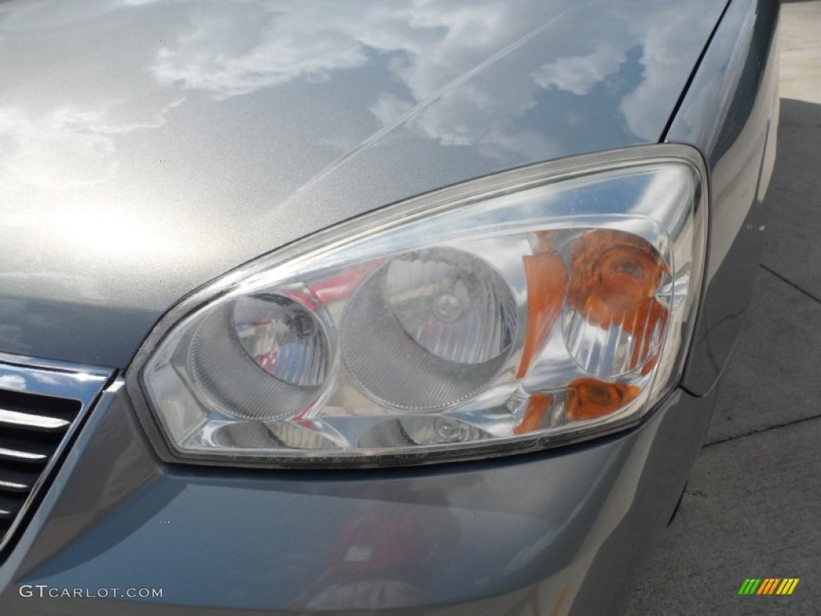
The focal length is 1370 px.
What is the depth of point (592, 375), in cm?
116.8
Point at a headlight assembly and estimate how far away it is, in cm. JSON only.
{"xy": [445, 322], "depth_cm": 116.9}
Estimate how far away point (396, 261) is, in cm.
116.7
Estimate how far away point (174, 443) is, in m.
1.137
